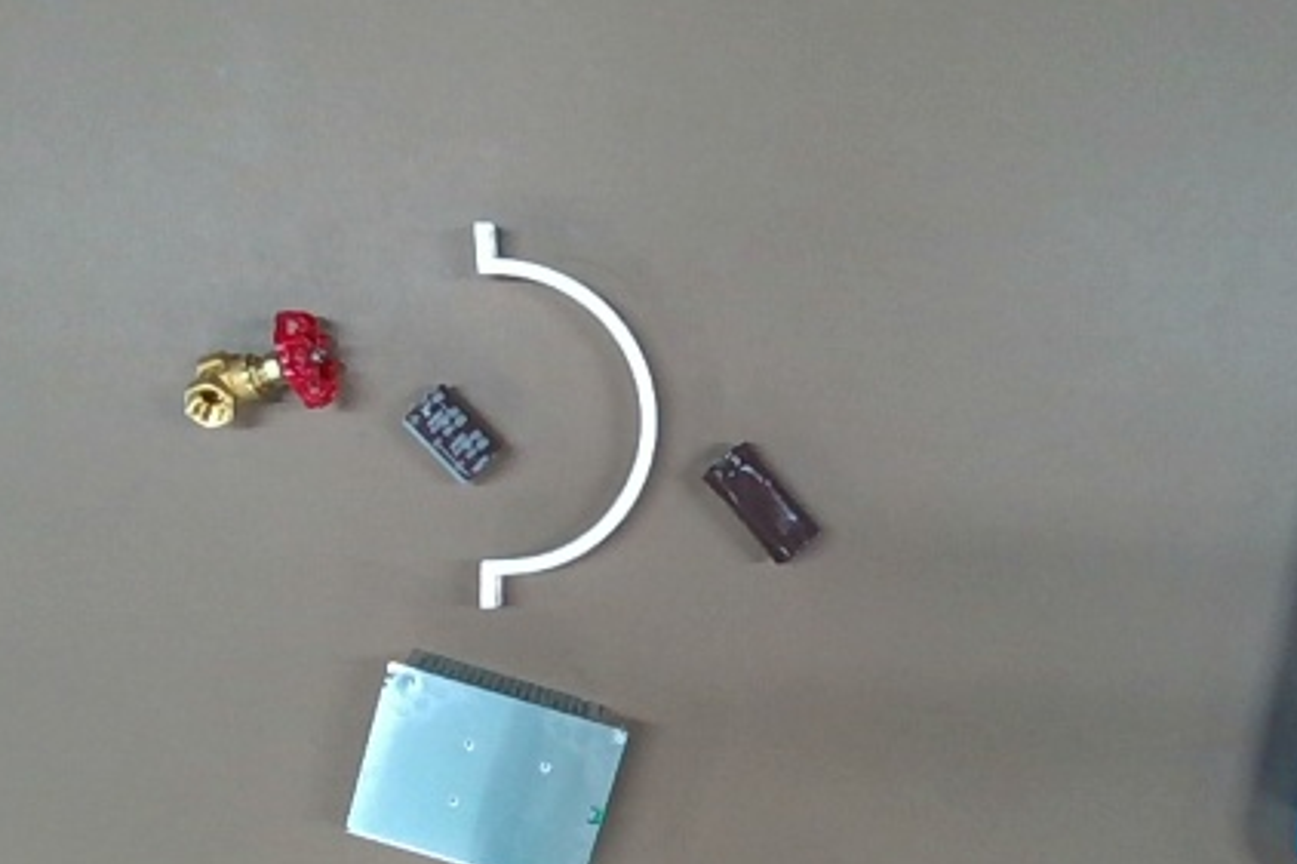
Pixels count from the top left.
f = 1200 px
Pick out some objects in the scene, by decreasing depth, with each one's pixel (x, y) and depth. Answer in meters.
1. black electronic component: [742, 478]; 0.621 m
2. black electronic component: [444, 422]; 0.611 m
3. white curved handle: [490, 262]; 0.601 m
4. brass valve: [305, 361]; 0.591 m

